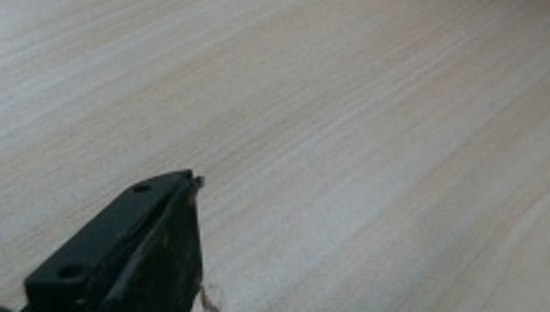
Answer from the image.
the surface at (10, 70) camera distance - 6.8 inches
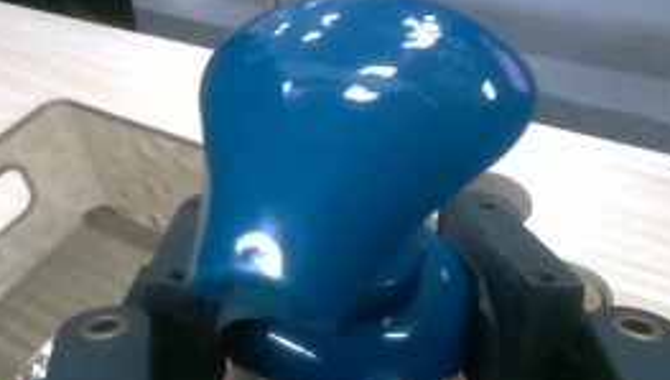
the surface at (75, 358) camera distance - 2.4 inches
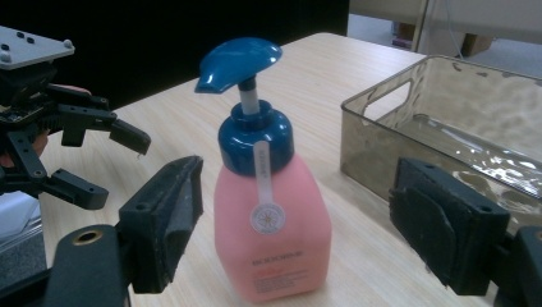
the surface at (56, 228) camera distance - 10.6 inches
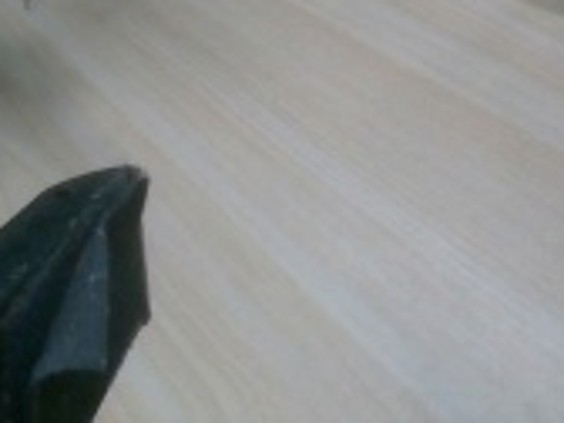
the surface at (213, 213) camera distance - 9.1 inches
